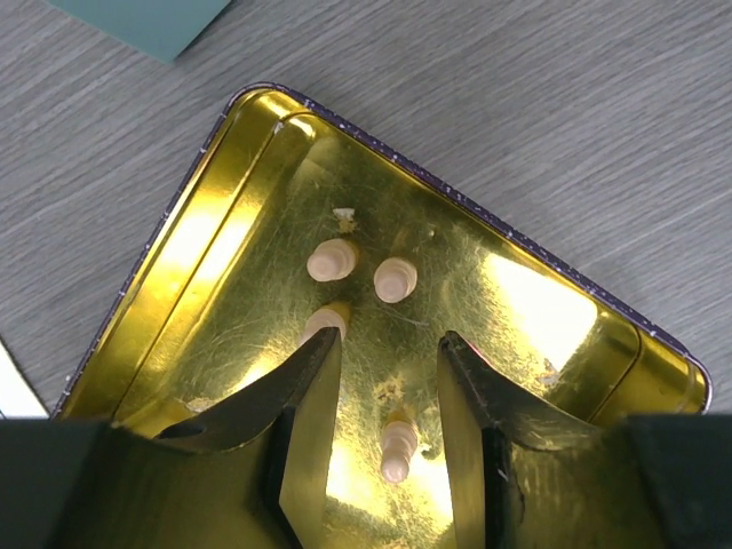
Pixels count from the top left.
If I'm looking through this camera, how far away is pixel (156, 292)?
~17.6 cm
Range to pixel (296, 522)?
~8.2 cm
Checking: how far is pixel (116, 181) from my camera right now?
~21.0 cm
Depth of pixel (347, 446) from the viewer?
~20.9 cm
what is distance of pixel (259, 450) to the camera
~6.3 cm
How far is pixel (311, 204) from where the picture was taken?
~19.7 cm
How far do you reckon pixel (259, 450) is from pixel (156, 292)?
~12.9 cm
